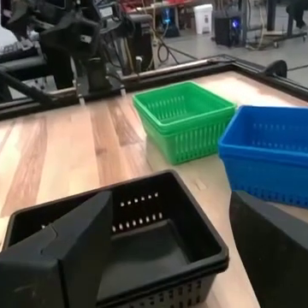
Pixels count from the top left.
What's the approach distance from the fingertips to the black basket @ <125, 231> (centimeters)? 15.1 cm
How far do I shift left or right to line up with the black basket @ <125, 231> (centimeters)? 3.1 cm left
